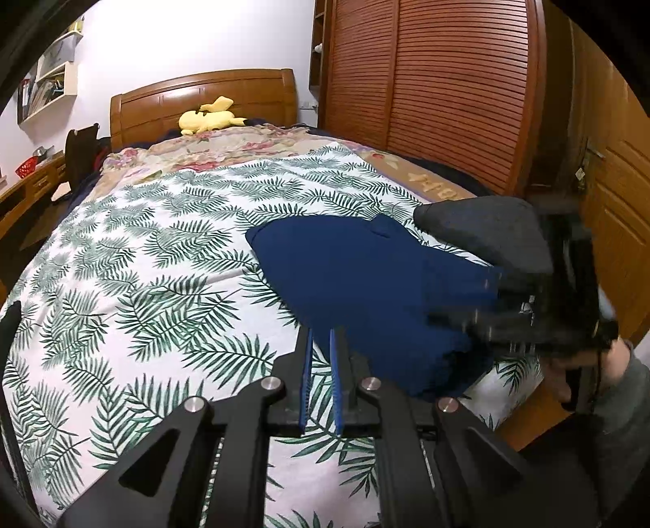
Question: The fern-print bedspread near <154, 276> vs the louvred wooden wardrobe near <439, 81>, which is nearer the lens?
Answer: the fern-print bedspread

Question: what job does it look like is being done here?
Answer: handling or folding clothes

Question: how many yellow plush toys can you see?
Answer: There is one.

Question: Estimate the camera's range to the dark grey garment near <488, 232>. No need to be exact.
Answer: 38 centimetres

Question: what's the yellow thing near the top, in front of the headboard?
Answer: It's a yellow plush toy.

